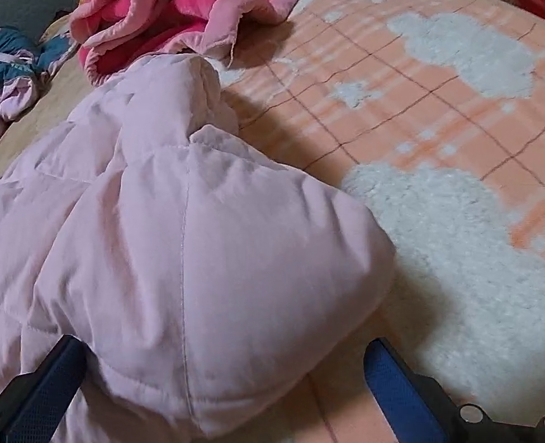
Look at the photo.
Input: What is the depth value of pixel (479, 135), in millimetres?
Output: 175
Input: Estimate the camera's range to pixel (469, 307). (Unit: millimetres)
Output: 129
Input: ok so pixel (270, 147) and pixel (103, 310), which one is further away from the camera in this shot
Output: pixel (270, 147)
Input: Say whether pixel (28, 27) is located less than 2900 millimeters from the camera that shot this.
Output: Yes
